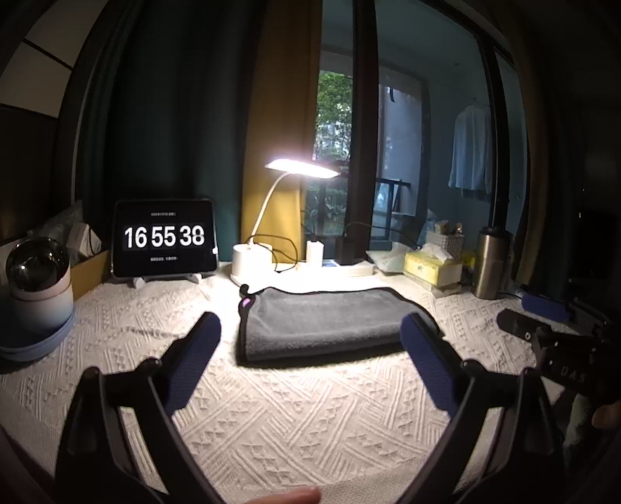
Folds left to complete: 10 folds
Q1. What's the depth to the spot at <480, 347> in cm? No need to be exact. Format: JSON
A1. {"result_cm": 27}

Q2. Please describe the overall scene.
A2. A table covered with a textured pale cloth stands before a window, with a folded piece of fabric lying in the middle and two dark gripper fingers in the foreground. Behind the fabric are a screen showing the time, an illuminated lamp, a tissue box and a metal flask. Greenery and a hanging garment are visible through the glass.

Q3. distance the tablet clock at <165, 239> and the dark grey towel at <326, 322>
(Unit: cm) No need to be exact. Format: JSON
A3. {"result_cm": 38}

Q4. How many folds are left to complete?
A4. 10 folds

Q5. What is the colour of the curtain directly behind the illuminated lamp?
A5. The curtain is a mustard yellow colour.

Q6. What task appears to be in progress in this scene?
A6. A towel appears to be being folded or handled on the table.

